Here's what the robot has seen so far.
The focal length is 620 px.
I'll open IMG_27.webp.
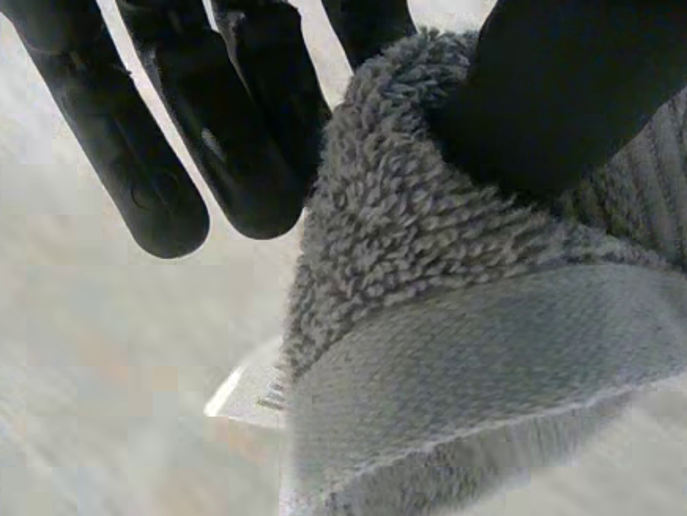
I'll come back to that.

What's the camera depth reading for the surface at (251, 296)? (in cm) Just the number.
72.2

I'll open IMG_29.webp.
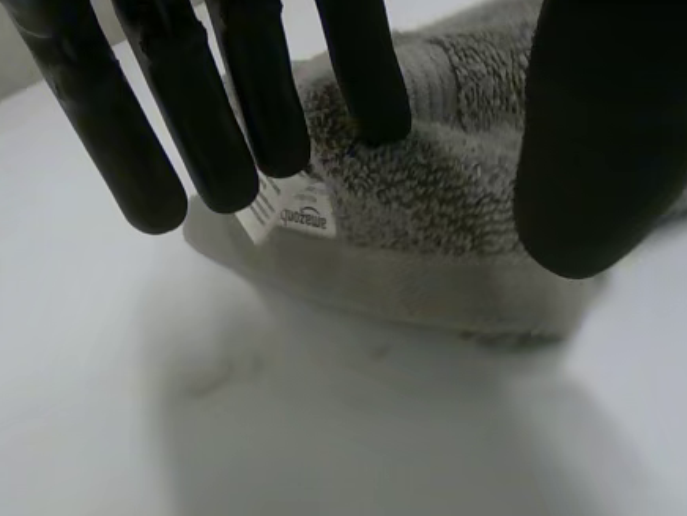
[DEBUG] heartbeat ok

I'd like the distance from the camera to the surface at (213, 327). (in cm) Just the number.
21.1

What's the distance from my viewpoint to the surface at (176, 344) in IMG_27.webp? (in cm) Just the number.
70.7

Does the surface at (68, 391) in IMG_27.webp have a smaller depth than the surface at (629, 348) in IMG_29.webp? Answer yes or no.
no

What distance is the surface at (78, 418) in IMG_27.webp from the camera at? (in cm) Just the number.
67.7

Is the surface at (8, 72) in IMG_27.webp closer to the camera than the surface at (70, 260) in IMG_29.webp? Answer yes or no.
no

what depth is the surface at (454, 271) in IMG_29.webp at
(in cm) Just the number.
17.6

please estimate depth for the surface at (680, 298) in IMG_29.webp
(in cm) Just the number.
15.6

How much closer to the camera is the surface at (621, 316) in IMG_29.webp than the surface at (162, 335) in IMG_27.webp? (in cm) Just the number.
55.1

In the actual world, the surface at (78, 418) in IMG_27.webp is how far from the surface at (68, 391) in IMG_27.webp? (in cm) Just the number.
3.3

